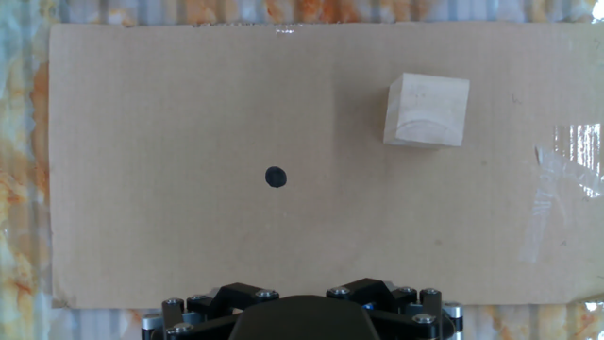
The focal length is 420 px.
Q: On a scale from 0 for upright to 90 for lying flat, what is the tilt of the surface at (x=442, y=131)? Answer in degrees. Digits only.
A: 89
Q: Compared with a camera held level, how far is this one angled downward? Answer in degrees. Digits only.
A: 90
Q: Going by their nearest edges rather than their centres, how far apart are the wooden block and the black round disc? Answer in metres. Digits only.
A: 0.104
